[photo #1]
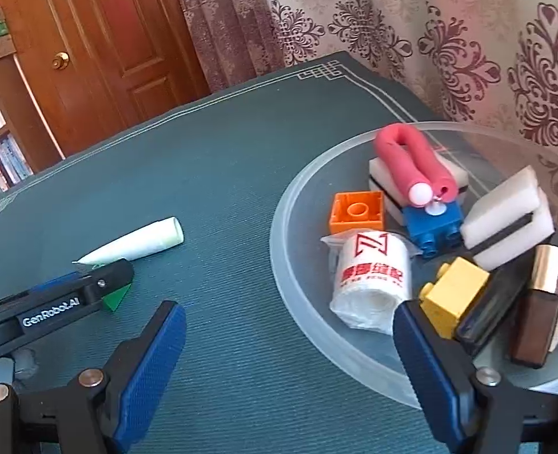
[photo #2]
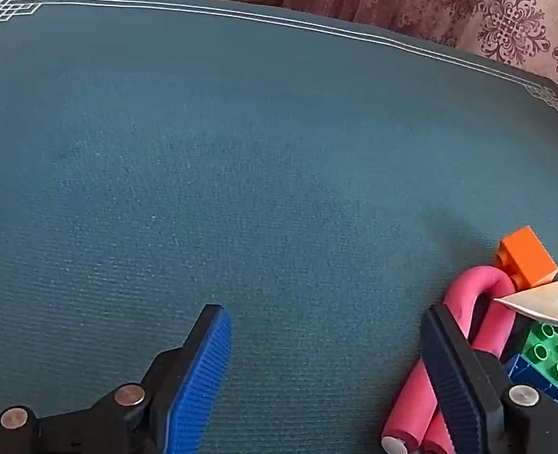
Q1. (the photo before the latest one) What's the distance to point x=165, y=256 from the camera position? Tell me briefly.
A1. Estimated at 0.284 meters.

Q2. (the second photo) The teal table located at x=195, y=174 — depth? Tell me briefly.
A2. About 0.218 meters from the camera.

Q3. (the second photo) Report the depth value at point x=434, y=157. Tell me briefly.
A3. Roughly 0.280 meters from the viewpoint.

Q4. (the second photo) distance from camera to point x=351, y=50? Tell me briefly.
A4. Roughly 0.375 meters.

